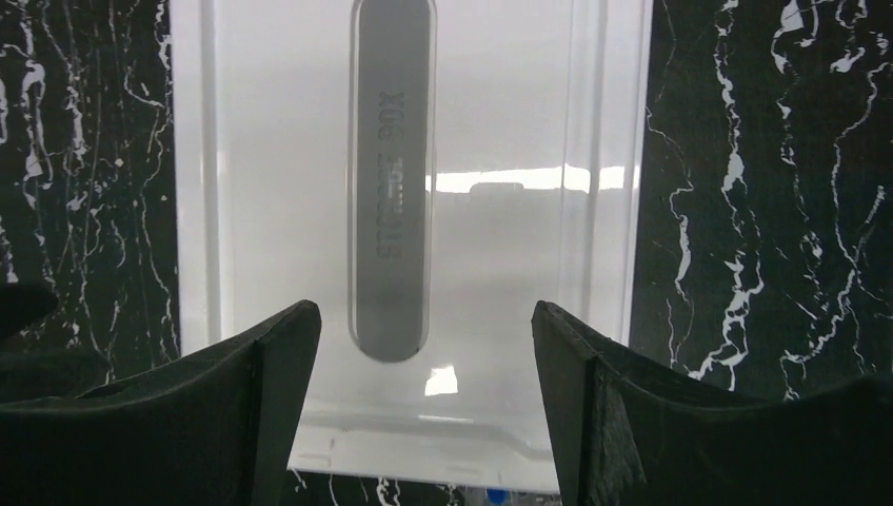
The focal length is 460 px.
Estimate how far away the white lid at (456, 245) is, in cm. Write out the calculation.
Real size ≈ 20.8 cm
Edge pixels: (178, 245), (633, 245)
Size in the image = 633 − 178 = 455 px
Depth = focal length × real size ÷ size in the image = 460 × 20.8 ÷ 455 = 21.0 cm
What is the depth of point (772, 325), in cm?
33.8
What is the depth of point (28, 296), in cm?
21.5
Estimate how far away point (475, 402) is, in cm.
20.7
